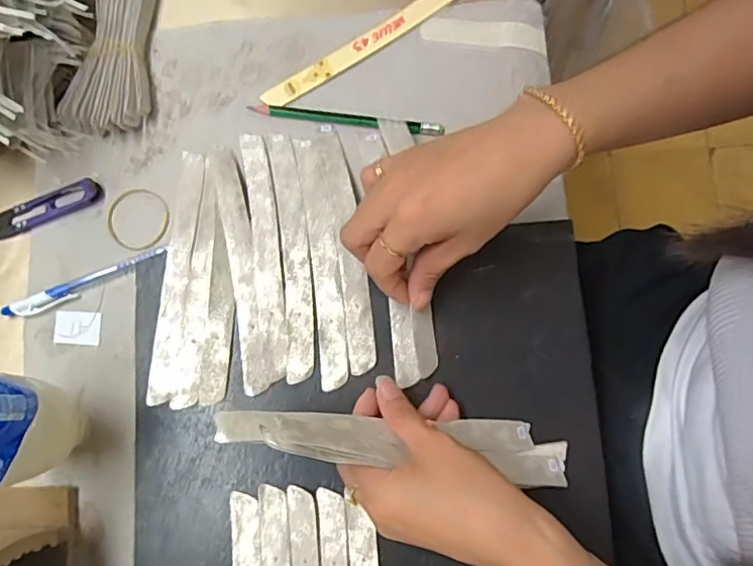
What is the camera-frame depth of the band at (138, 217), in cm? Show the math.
Opposite edges: (138, 188), (138, 253)
True size parallel to the image plane ≈ 4.9 cm
Size in the image = 253 - 188 = 65 px
Focal length ≈ 570 px
Depth = focal length × true size / size in the image = 570 × 4.9 / 65 = 43.0 cm
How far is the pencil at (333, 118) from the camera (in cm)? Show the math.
Opposite edges: (247, 108), (444, 132)
True size parallel to the image plane ≈ 15.0 cm
Size in the image = √((444 - 247)² + (132 - 108)²) = 198 px
Depth = focal length × true size / size in the image = 570 × 15.0 / 198 = 43.2 cm
